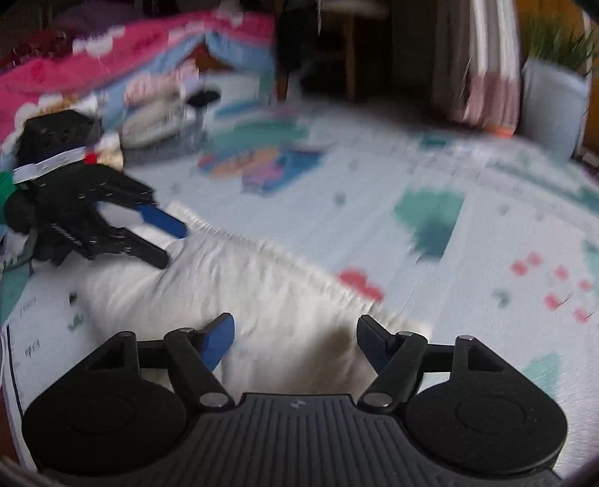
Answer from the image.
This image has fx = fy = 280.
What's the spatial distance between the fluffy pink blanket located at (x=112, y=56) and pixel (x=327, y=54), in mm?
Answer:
approx. 836 millimetres
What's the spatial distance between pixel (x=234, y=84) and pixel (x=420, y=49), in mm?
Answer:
approx. 917 millimetres
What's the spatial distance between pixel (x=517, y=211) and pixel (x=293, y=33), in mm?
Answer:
approx. 1132 millimetres
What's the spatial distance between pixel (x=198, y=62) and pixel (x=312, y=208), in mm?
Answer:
approx. 895 millimetres
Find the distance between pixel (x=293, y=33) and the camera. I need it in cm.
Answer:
approx. 94.7 centimetres
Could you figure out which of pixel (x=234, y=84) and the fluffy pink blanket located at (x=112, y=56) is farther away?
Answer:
pixel (x=234, y=84)
